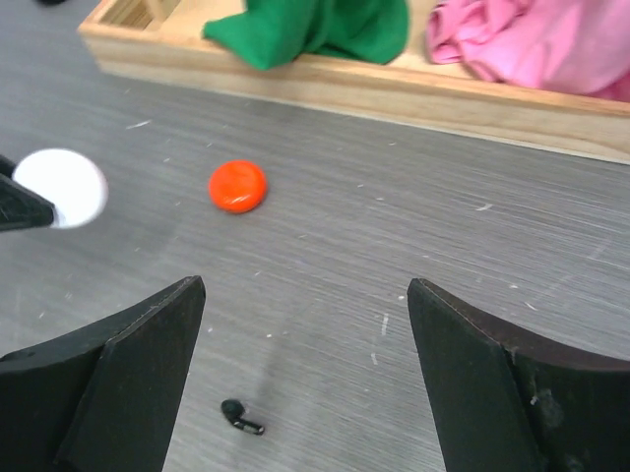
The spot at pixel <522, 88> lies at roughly thirteen inches from the camera.
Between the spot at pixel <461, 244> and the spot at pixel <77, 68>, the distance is eighteen inches.
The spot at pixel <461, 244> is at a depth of twelve inches.
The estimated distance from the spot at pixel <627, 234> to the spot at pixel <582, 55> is six inches.
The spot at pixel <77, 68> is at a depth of seventeen inches.
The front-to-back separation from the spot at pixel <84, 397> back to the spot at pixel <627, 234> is nine inches.
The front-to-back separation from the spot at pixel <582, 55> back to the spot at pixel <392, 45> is four inches.
